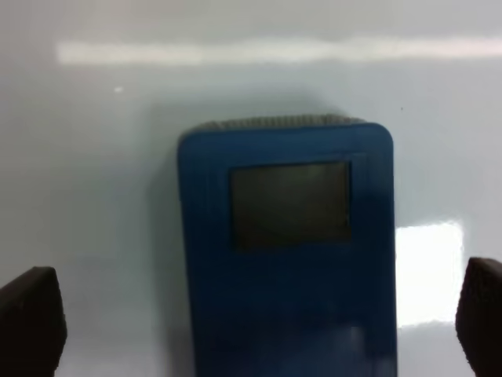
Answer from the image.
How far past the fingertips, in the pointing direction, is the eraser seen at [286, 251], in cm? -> Ignoring sideways offset, the eraser seen at [286, 251] is ahead of the fingertips along the approach axis by 0.6 cm.
